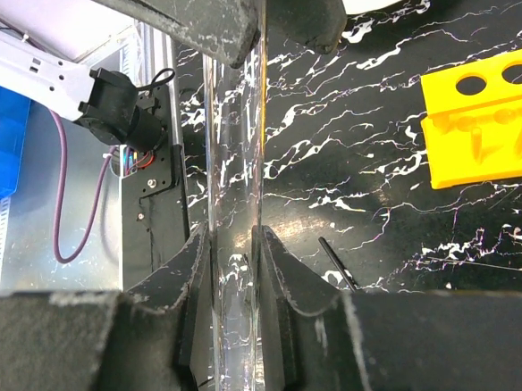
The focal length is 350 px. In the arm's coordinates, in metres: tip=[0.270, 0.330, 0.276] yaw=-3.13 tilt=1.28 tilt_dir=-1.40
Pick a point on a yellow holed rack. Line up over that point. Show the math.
Yellow holed rack: at (492, 151)
Spot straight below the gripper: (356, 284)
Offset right in the image ≈ 0.143 m
Offset up in the image ≈ 0.111 m
Image right, in the arm's axes = (cos(yaw), sin(yaw)) = (cos(-3.13), sin(-3.13)) = (-1.000, -0.012)
Image up, in the arm's axes = (-sin(yaw), cos(yaw)) = (0.012, -1.000)
Move = offset right * image right + offset up * image up = 0.143 * (-1.000, -0.012) + 0.111 * (0.012, -1.000) = (-0.142, -0.113) m
New position = tip + move = (0.270, 0.330) + (-0.142, -0.113) = (0.128, 0.217) m
Distance to move = sqrt((-0.142)^2 + (-0.113)^2) = 0.181 m
Already lined up (within 0.02 m)? 0.181 >= 0.02, so no
